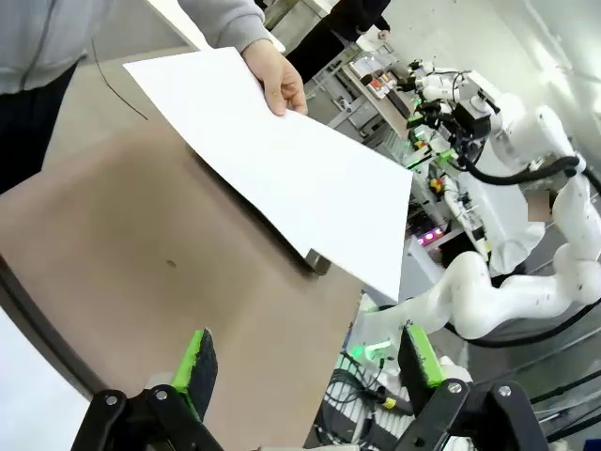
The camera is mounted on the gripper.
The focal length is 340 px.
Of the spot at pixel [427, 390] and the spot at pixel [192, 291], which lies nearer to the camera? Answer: The spot at pixel [427, 390].
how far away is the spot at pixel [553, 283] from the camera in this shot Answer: 28.3 in.
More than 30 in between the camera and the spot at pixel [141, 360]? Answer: No.
